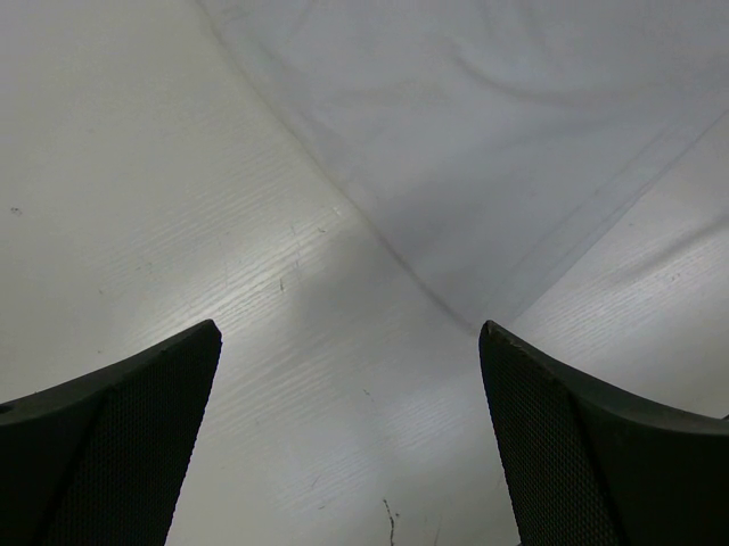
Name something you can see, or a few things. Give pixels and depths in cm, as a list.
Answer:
- clothing [489,138]: 33.0 cm

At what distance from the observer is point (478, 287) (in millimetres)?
337

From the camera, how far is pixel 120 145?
31.6 cm

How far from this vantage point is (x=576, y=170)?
0.336 meters

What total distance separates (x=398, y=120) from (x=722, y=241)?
27.2cm

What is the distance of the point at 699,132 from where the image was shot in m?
0.341

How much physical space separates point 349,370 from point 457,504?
137 millimetres

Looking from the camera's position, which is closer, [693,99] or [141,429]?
[141,429]

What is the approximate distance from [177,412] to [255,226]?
224 millimetres

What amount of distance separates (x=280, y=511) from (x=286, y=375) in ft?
0.344

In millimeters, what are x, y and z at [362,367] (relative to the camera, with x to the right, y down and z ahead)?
(-1, 68, 335)

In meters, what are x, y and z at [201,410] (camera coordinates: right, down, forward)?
(-0.047, 0.038, 0.129)

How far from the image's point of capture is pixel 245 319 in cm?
32.8

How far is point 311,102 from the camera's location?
0.323 metres

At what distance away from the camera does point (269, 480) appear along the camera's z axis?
33.5 cm

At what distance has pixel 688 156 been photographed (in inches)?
13.45

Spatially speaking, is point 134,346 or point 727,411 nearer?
point 134,346
